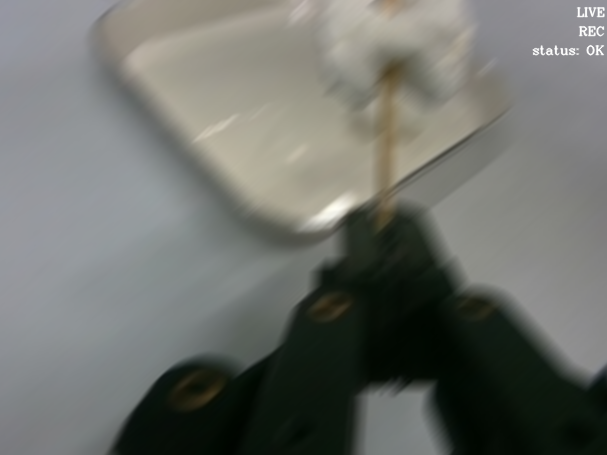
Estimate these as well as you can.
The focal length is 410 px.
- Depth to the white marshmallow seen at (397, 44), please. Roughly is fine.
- 0.10 meters.
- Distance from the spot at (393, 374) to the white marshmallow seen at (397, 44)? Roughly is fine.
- 0.08 meters.
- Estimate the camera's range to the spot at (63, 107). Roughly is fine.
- 0.18 meters.
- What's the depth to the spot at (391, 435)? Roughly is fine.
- 0.12 meters.
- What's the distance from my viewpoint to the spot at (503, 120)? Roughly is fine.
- 0.21 meters.
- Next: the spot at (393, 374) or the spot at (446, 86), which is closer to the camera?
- The spot at (393, 374).
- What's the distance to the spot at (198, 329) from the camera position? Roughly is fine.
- 0.13 meters.
